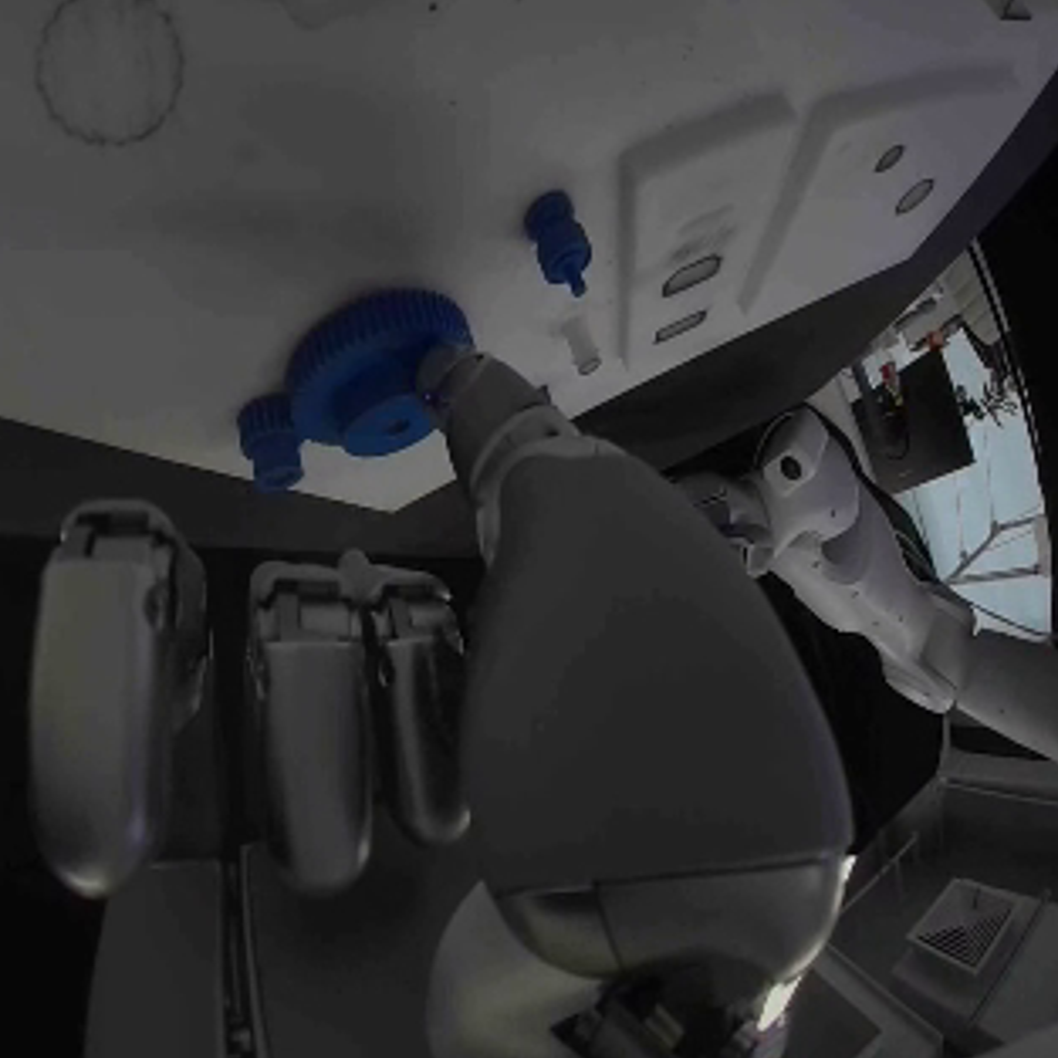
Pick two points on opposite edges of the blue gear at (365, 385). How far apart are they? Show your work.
Actual size: about 4.4 cm
Endpoints: (340, 444), (406, 293)
Apparent size = sqrt((406 - 340)^2 + (444 - 293)^2) = 165 px
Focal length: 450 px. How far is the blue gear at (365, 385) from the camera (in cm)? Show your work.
Distance = focal length * actual size / apparent size = 450 * 4.4 / 165 = 12.0 cm
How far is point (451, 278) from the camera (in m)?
0.122
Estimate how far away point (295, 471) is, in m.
0.138
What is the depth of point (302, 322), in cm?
11.2
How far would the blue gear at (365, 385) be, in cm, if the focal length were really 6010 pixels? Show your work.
Distance = focal length * actual size / apparent size = 6010 * 4.4 / 165 = 160.3 cm
